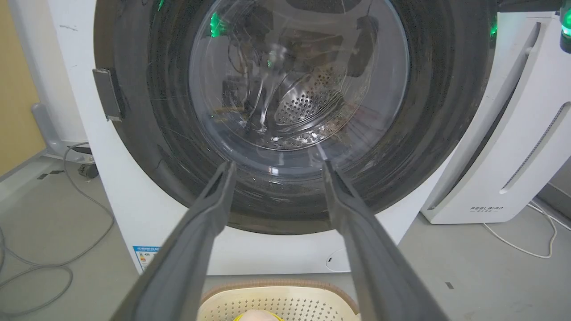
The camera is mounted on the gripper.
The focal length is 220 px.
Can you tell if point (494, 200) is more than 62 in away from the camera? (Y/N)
N.
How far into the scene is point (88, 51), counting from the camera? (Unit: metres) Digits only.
0.251
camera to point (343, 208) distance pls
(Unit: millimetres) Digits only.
69
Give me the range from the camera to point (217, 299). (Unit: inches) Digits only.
14.8
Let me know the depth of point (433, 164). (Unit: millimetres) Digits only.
335
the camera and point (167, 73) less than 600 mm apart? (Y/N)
Y.
